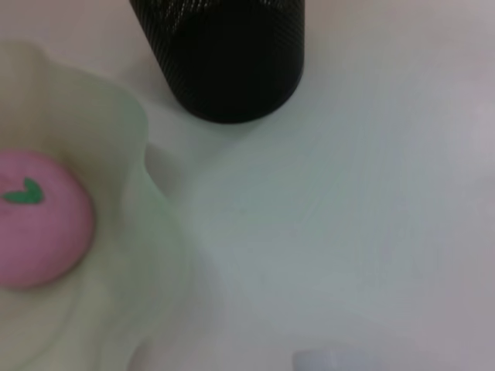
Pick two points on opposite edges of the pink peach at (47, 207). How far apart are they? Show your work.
True span ≈ 5.9 cm
Edges: (47, 157), (47, 281)
Span in pixels = 281 − 157 = 124 px
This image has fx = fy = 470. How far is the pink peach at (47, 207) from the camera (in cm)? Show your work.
Distance = focal length × true span ÷ span in pixels = 470 × 5.9 ÷ 124 = 22.4 cm
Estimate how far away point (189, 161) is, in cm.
25.0
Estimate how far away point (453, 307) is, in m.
0.208
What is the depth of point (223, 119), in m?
0.251
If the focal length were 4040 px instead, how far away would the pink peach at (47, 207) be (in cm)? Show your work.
Distance = focal length × true span ÷ span in pixels = 4040 × 5.9 ÷ 124 = 192.2 cm
